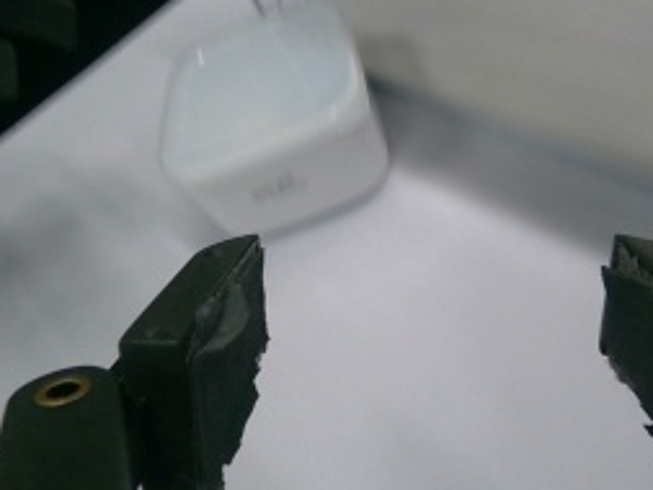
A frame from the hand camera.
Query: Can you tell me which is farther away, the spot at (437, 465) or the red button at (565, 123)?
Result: can't see any red button
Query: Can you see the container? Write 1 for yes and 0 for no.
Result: 1
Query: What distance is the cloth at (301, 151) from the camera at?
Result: not in the image
